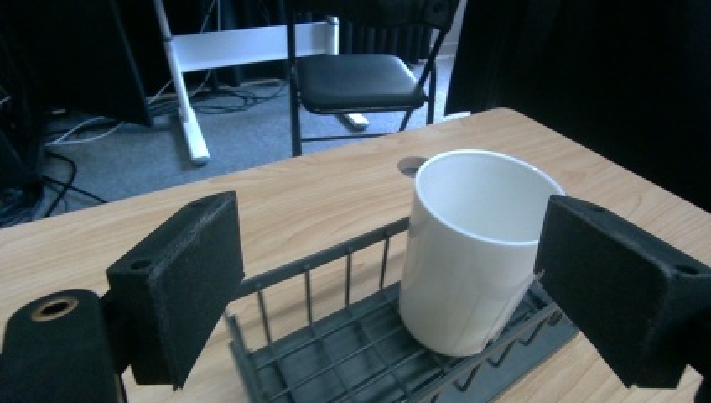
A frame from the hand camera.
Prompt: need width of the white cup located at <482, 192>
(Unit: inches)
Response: 2.3 in

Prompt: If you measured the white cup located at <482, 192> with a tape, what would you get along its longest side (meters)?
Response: 0.116 m

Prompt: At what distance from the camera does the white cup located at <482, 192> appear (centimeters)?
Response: 20.9 cm

